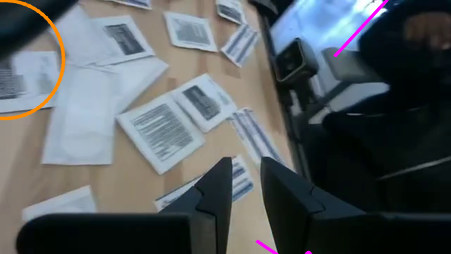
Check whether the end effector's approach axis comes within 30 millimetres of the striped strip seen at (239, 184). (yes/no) No
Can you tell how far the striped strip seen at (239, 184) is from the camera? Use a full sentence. Along the camera's viewing axis, the striped strip seen at (239, 184) is 206 millimetres out.
